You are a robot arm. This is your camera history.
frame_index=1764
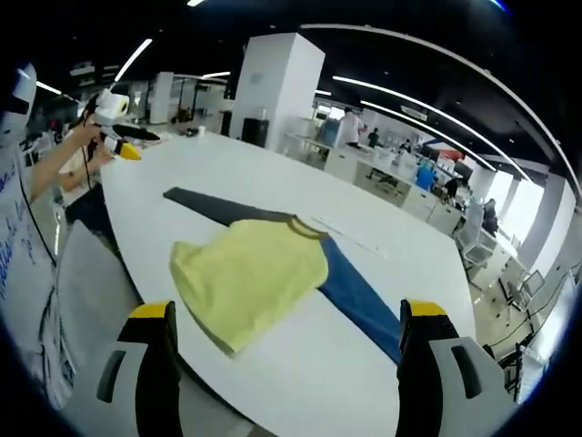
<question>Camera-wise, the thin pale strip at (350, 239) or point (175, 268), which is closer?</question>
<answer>Point (175, 268)</answer>
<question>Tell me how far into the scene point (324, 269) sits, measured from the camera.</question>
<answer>18.1 inches</answer>
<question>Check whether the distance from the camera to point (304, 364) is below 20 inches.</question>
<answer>Yes</answer>
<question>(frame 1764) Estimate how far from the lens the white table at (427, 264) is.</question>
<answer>23.0 inches</answer>
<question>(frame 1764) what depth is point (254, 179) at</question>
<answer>34.2 inches</answer>
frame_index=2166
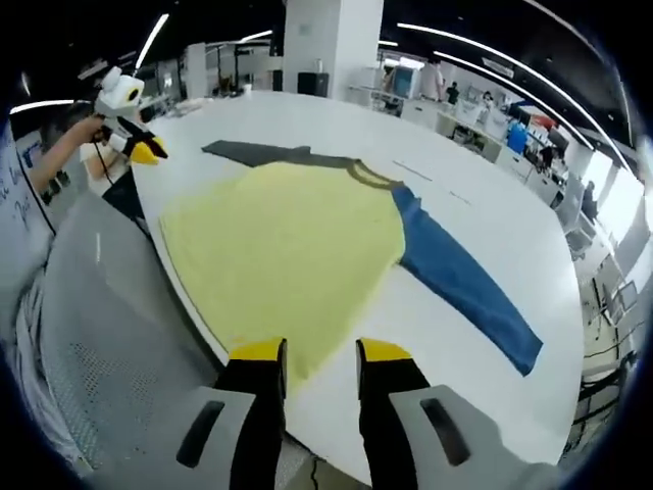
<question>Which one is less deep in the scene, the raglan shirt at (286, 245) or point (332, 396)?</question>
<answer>Point (332, 396)</answer>
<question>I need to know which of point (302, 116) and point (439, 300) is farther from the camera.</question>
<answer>Point (302, 116)</answer>
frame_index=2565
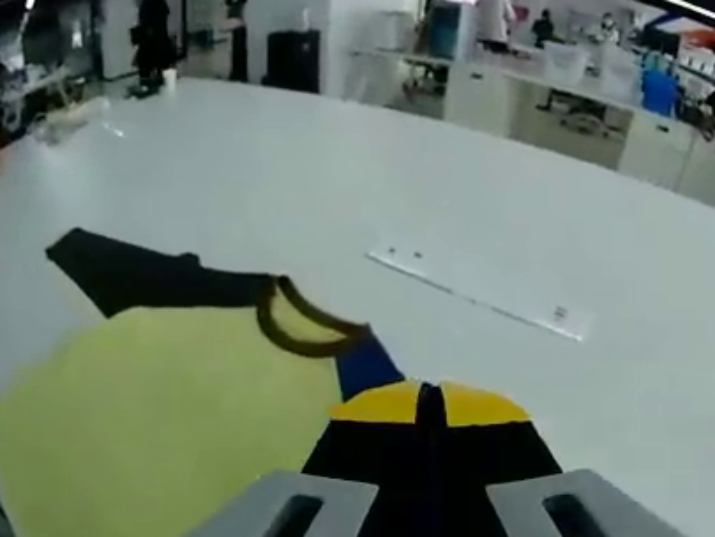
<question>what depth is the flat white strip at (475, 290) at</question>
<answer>17.1 inches</answer>
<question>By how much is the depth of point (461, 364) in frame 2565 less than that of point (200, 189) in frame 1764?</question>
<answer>13.1 inches</answer>
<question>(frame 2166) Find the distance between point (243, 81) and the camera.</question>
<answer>176.8 inches</answer>
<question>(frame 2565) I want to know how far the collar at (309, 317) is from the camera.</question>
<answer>15.9 inches</answer>
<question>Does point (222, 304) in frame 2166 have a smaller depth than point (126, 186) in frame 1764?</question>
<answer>Yes</answer>
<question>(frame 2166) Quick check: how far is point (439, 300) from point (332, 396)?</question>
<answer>7.4 inches</answer>
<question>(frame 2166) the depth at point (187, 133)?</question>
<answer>26.8 inches</answer>
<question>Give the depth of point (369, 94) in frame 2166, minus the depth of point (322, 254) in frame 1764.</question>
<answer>89.4 inches</answer>
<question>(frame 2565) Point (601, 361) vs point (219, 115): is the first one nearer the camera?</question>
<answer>Yes</answer>
